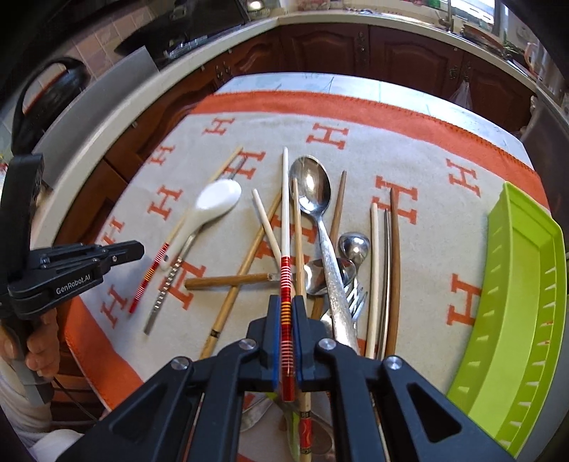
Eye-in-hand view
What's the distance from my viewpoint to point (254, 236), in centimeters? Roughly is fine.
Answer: 20 cm.
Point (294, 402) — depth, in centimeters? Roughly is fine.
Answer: 12 cm.
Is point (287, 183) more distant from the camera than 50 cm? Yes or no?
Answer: No.
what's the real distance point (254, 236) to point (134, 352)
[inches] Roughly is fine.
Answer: 7 in.
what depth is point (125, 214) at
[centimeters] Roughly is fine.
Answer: 26 cm.
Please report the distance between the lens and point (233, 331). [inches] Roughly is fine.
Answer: 6 in.
